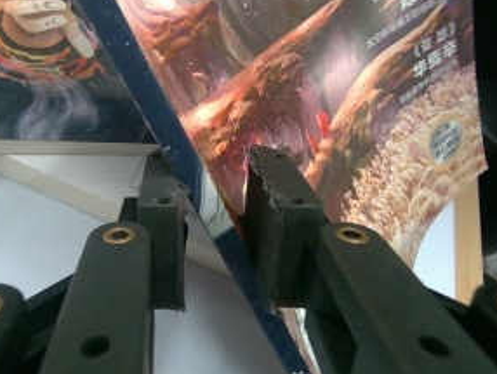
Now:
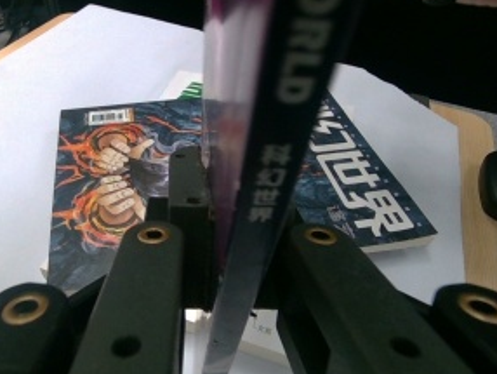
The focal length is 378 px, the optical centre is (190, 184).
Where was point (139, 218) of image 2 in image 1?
[74, 50]
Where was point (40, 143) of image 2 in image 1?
out of view
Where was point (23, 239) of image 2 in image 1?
out of view
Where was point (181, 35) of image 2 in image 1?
out of view
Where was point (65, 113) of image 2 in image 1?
out of view
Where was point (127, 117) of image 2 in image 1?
out of view
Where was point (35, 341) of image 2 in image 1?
on the gripper
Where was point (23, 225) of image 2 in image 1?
out of view
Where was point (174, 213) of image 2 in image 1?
on the gripper
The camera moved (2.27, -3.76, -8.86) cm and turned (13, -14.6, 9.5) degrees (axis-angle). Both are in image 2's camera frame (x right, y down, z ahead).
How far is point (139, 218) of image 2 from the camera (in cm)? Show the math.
In image 1: (74, 50)
Lens distortion: small
With the camera's turn undone = (74, 50) rotated by (-13, 14.6, -9.5) degrees = (165, 156)
Parallax in y = 156 - 218 = -62 px
Pixels from centre = 156 - 184 = -28 px
Depth = (focal length · move down - pixels from centre · move ahead) / parallax = (378 · (-3.76) - (-28) · (-8.86)) / (-62) = (-1421.28 - 248.08) / (-62) = -1669.36 / (-62) = 26.9 cm
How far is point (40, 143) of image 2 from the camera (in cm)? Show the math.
In image 1: out of view, so can't triangulate
Estimated depth ≈ 34.9 cm
